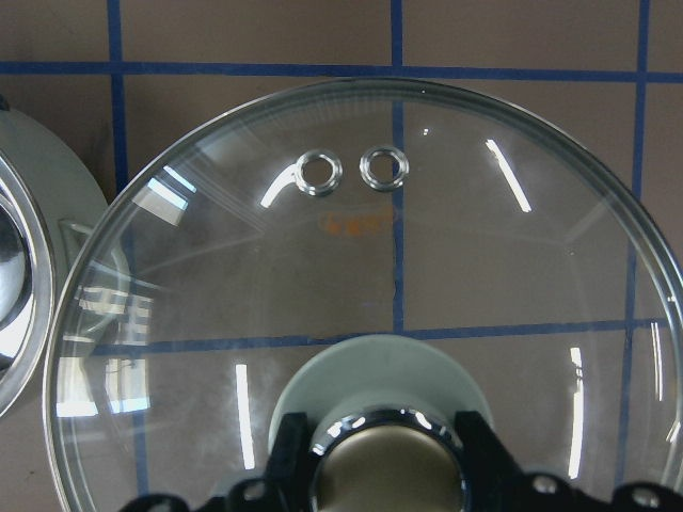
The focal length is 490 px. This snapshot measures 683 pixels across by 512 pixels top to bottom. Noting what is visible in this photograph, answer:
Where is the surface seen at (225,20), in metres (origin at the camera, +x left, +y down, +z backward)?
(0.101, -0.192, -0.408)

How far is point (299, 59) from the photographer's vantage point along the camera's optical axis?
0.42 meters

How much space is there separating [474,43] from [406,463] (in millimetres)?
407

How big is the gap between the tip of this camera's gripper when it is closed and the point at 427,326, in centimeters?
29.1

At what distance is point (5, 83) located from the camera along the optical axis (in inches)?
15.46

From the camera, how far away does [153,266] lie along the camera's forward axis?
18.9cm

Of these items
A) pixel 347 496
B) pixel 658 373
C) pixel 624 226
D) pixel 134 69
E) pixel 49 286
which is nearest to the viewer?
pixel 347 496

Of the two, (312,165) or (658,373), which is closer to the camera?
(312,165)

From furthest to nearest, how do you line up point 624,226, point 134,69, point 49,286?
1. point 134,69
2. point 49,286
3. point 624,226

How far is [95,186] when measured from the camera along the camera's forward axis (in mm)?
377

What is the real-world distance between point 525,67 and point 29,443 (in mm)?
551

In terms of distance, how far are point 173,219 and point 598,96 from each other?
0.42 metres

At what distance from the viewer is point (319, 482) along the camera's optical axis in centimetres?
12.1

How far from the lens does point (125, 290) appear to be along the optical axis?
0.19 m

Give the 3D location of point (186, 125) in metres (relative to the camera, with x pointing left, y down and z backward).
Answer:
(0.136, -0.107, -0.414)

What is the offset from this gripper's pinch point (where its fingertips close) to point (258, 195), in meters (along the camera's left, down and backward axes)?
(0.045, -0.082, -0.031)

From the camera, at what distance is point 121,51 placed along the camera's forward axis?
1.315ft

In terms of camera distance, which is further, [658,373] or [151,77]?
[151,77]

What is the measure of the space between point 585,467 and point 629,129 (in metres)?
0.33

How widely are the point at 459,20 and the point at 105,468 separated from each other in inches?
16.60

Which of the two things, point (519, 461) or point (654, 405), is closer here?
point (654, 405)

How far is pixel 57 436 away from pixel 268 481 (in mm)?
110

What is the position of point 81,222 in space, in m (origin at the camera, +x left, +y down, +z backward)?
(0.171, -0.020, -0.316)

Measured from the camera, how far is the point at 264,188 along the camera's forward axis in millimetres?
190

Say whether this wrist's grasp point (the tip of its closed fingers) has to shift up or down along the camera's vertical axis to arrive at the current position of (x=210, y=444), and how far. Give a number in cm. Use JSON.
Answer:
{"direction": "down", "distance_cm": 2.4}

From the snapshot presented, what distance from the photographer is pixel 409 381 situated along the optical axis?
5.32 inches

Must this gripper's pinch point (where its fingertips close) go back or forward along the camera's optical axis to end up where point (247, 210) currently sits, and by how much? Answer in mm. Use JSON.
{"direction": "forward", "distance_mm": 33}
